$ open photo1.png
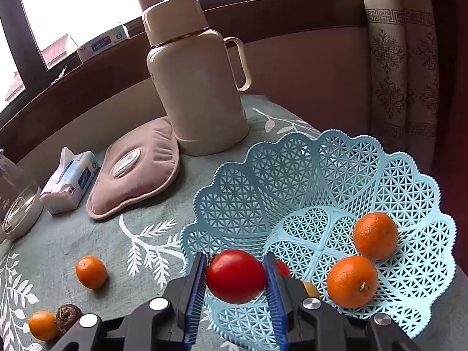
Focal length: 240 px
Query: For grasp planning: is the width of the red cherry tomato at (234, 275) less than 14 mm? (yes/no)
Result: no
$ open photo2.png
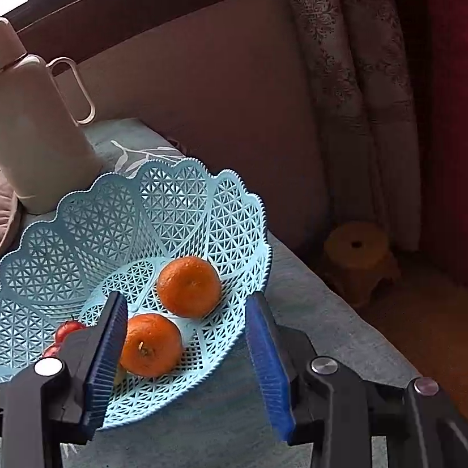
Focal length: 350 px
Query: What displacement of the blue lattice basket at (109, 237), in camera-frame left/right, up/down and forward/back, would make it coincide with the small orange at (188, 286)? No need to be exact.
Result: right 68 mm, down 23 mm, back 92 mm
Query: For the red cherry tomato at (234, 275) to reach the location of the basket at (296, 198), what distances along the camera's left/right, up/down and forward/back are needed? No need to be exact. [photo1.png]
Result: right 66 mm, up 37 mm, forward 140 mm
